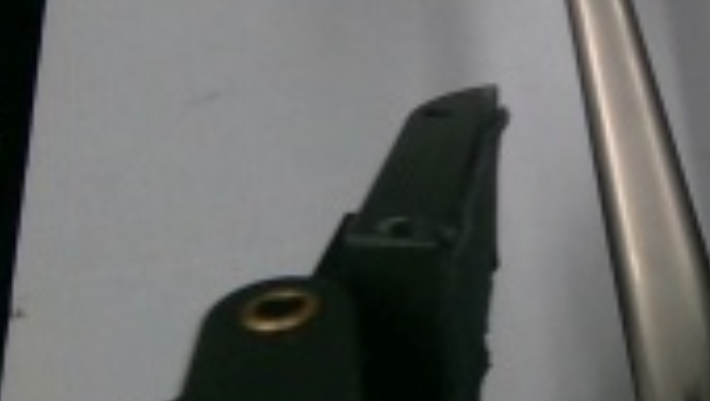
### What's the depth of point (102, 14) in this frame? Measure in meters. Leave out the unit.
0.176

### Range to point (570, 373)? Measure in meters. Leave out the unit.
0.139

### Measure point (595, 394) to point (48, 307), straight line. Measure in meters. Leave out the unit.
0.087

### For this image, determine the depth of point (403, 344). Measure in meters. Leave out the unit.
0.076

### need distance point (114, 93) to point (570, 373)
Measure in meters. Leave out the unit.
0.092

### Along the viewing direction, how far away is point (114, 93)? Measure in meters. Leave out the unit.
0.170

